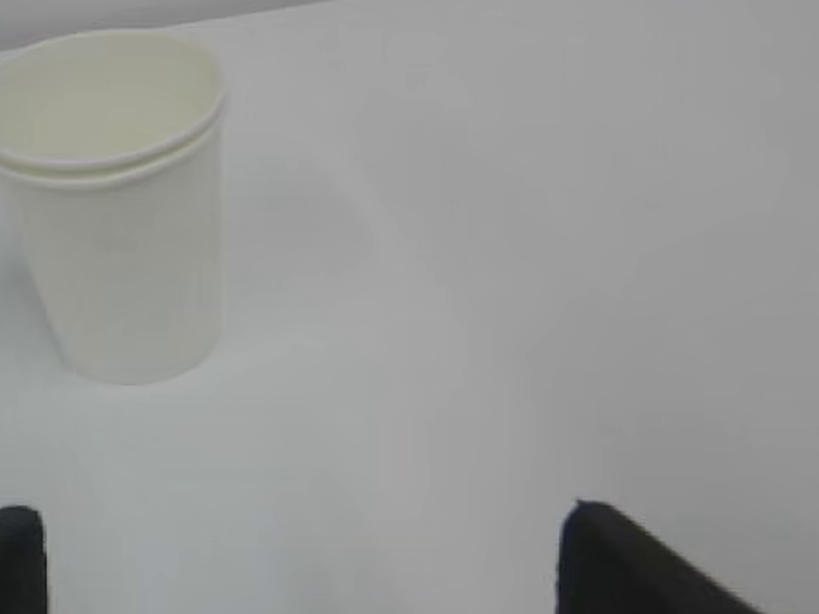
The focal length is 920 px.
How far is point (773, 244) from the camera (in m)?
0.33
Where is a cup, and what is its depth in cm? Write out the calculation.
Pixel: (92, 128)
Edges: (94, 32), (94, 379)
Size in the image = 379 - 32 = 347 px
Real size ≈ 10.5 cm
Distance from the camera = focal length * real size / size in the image = 920 * 10.5 / 347 = 27.8 cm
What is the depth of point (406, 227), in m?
0.35
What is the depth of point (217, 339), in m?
0.30
